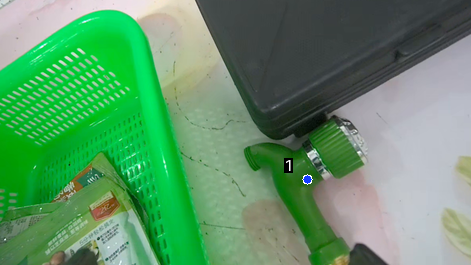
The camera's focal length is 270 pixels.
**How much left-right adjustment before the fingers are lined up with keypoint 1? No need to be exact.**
Right: 6 cm

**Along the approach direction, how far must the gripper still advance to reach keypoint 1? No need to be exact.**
9 cm

